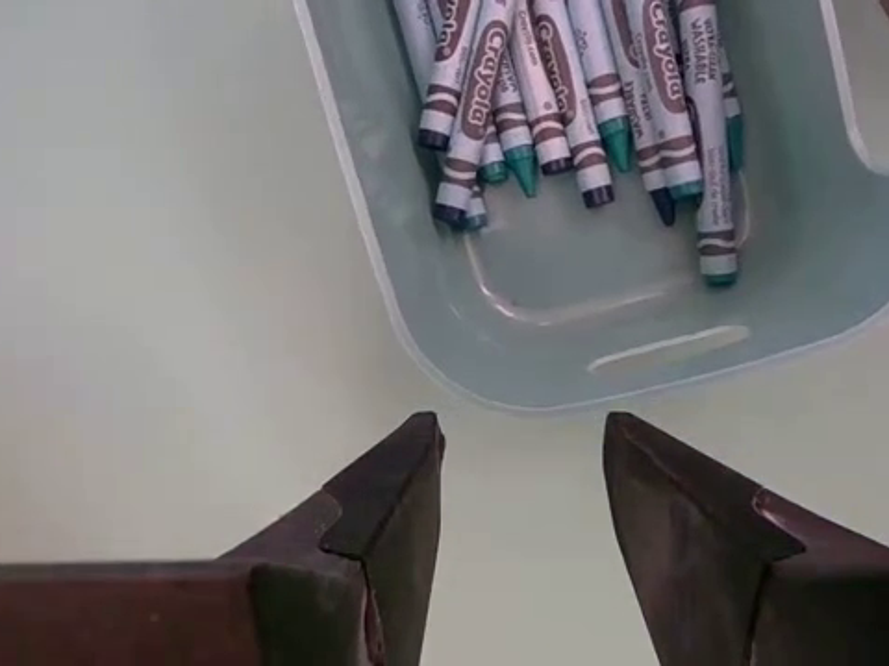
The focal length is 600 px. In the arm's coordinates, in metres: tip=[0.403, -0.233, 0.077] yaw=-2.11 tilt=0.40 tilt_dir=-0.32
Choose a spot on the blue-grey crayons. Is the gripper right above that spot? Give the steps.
Blue-grey crayons: at (573, 93)
Where the gripper would land: (523, 412)
Error right in the image ~ 0.014 m
Error up in the image ~ 0.084 m
Image right, in the arm's axes = (cos(yaw), sin(yaw)) = (cos(-2.11), sin(-2.11)) = (-0.513, -0.858)
Image up, in the arm's axes = (-sin(yaw), cos(yaw)) = (0.858, -0.513)
Move = error right * image right + error up * image up = 0.014 * (-0.513, -0.858) + 0.084 * (0.858, -0.513) = (0.065, -0.055) m
Goal = tip + move = (0.403, -0.233) + (0.065, -0.055) = (0.468, -0.288) m
Distance to move = sqrt(0.065**2 + (-0.055)**2) = 0.085 m
Lined up (within 0.02 m)? 0.085 >= 0.02, so no
